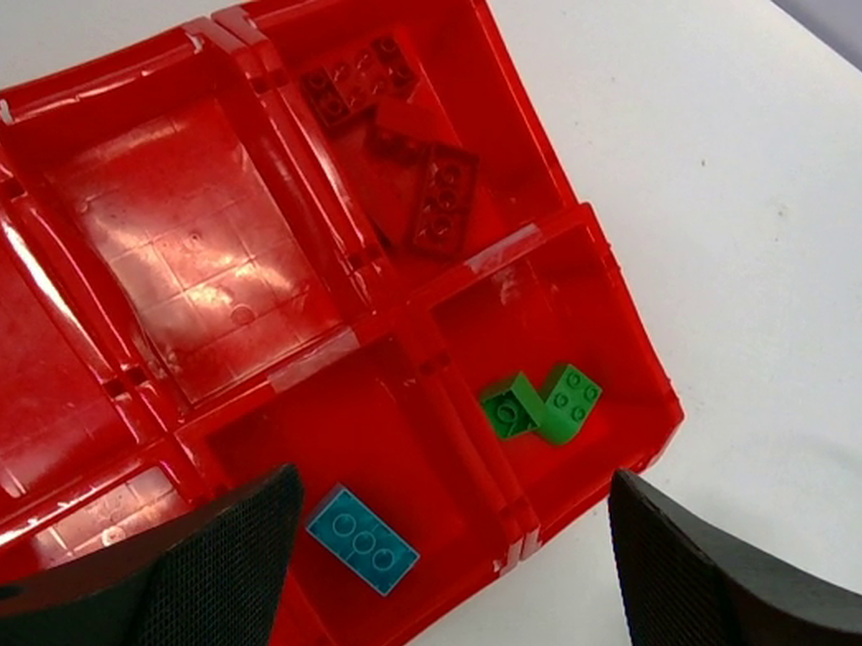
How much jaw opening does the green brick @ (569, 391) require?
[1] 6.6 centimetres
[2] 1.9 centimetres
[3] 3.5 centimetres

[3]

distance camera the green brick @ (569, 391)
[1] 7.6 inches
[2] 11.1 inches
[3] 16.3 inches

[3]

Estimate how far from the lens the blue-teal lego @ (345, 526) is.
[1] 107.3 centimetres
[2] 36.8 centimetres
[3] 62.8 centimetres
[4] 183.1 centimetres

[2]

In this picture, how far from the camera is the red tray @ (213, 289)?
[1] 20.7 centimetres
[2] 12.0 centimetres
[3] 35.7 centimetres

[3]

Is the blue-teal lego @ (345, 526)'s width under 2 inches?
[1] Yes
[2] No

[1]

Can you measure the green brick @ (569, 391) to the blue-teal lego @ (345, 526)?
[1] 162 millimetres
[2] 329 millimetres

[1]

